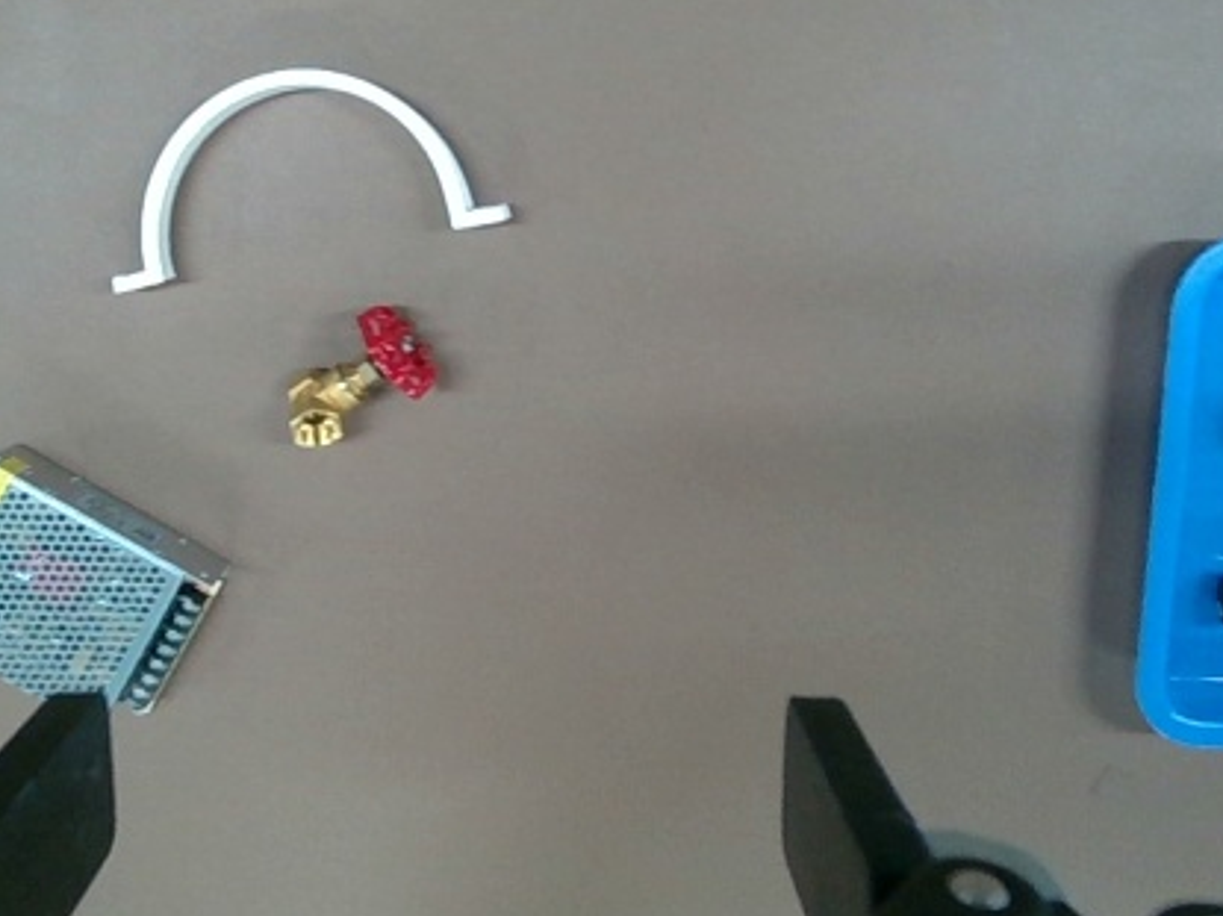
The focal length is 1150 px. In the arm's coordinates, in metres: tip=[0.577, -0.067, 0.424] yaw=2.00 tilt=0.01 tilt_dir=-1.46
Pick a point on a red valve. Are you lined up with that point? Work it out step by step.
Red valve: pixel (402, 357)
Going straight down, the gripper lands at: (505, 376)
Gap right in the image ≈ -0.048 m
Gap up in the image ≈ 0.015 m
Image right, in the arm's axes = (cos(yaw), sin(yaw)) = (cos(2.00), sin(2.00)) = (-0.416, 0.909)
Image up, in the arm's axes = (-sin(yaw), cos(yaw)) = (-0.909, -0.416)
Move = gap right · image right + gap up · image up = -0.048 · (-0.416, 0.909) + 0.015 · (-0.909, -0.416) = (0.006, -0.050) m
New position = tip + move = (0.577, -0.067) + (0.006, -0.050) = (0.583, -0.117) m
Length of the move = √(0.006² + (-0.050)²) = 0.050 m
Lined up (within 0.02 m)? 0.050 ≥ 0.02, so no
